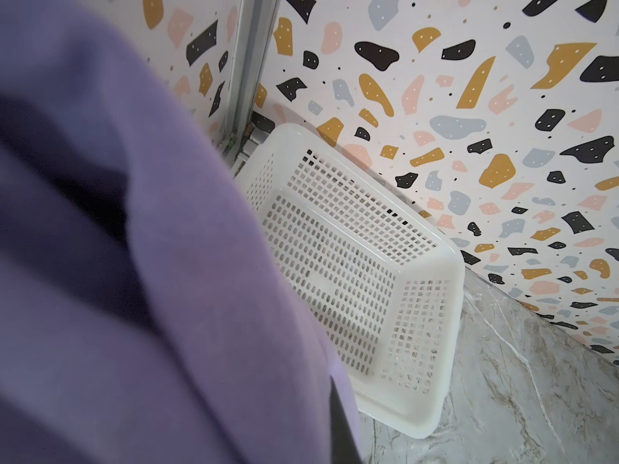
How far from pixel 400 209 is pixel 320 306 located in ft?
0.59

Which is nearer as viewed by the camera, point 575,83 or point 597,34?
point 597,34

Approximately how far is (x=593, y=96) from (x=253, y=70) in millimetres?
375

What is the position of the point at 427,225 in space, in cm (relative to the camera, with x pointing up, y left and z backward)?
(0.8, -18.1, -39.8)

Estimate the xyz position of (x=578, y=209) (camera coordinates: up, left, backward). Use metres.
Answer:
(0.030, -0.390, -0.376)

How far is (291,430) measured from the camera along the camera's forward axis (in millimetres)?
60

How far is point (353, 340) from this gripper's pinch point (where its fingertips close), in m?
0.34

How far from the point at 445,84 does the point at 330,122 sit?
0.15 m

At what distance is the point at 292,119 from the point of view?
408 mm

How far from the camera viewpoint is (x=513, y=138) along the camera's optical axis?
0.32 m

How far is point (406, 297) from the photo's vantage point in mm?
429

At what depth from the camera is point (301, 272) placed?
0.40 m

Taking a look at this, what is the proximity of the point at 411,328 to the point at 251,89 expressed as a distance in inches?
15.92

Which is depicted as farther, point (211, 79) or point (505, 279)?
point (505, 279)

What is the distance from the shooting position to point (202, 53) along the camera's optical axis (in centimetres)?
26.1

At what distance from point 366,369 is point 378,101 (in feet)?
1.18

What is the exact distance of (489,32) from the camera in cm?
24.9

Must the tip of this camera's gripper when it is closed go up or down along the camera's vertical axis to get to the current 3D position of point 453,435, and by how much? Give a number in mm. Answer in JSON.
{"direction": "down", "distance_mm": 275}

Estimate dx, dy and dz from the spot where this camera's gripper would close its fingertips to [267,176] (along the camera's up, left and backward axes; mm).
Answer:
(124, 58, -269)

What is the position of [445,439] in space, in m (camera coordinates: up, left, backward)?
(-0.329, -0.232, -0.428)

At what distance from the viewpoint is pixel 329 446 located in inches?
2.37

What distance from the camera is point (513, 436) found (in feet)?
1.60

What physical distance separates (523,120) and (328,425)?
0.38 metres

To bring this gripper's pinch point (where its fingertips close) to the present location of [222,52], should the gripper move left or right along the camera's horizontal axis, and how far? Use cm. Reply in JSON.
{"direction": "left", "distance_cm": 9.6}

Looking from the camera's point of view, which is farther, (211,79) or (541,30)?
(211,79)

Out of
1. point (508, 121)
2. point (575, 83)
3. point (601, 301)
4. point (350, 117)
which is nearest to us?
point (575, 83)

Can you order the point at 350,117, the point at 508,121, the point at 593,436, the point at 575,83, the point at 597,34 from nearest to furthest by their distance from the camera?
the point at 597,34
the point at 575,83
the point at 508,121
the point at 350,117
the point at 593,436
